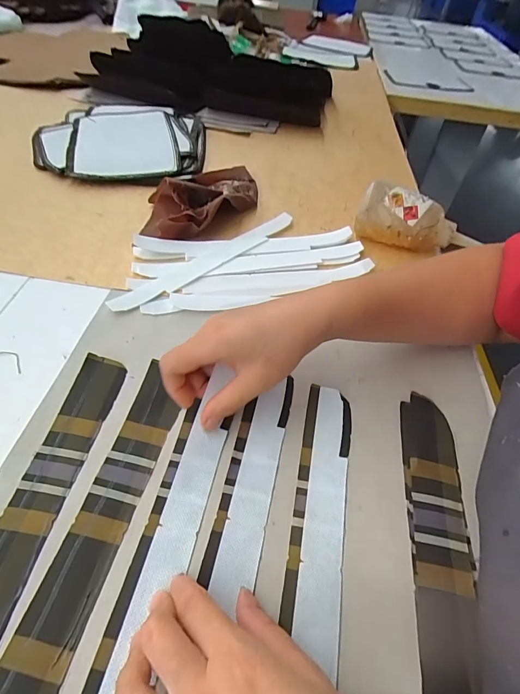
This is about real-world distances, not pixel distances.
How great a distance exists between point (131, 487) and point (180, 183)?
0.357 metres

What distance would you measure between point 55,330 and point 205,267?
162mm

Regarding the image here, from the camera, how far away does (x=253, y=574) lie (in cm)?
23.5

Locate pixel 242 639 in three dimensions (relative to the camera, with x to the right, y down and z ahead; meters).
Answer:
(-0.008, 0.133, 0.173)

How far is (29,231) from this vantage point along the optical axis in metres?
0.436

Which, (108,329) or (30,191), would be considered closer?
(108,329)

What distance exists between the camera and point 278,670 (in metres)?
0.165

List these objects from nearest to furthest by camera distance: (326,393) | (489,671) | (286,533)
(489,671)
(286,533)
(326,393)

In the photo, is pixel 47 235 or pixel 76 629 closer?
pixel 76 629

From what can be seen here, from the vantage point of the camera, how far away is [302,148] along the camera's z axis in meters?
0.656

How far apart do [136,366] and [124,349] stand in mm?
24

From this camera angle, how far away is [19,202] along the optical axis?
471 millimetres

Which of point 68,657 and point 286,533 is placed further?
point 286,533

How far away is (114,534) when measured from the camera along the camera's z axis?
0.797 ft

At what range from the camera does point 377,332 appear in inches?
12.08

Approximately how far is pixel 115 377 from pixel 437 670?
0.948ft

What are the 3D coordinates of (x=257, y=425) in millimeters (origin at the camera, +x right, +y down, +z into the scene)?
(-2, 62, 300)

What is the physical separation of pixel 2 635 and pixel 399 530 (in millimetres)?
240

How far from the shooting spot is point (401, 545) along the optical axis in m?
0.249

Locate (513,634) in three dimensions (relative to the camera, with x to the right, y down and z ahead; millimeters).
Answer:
(110, 125, 166)

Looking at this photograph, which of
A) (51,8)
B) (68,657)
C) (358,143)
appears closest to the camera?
(68,657)

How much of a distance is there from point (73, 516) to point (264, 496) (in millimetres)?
125

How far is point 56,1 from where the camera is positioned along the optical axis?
1.035 m
